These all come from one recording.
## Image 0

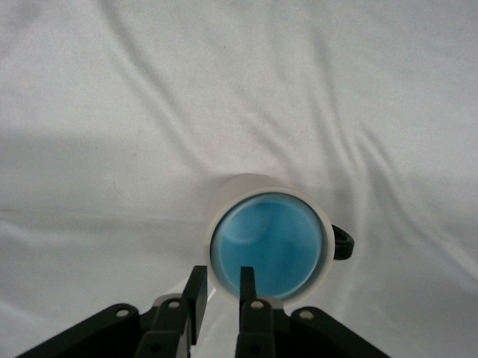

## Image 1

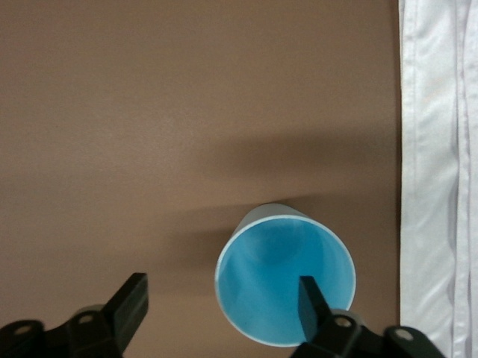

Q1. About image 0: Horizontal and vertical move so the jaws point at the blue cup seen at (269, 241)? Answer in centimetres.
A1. Right: 3.5 centimeters; up: 0.1 centimeters.

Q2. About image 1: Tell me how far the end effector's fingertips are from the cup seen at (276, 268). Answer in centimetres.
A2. About 8.4 centimeters.

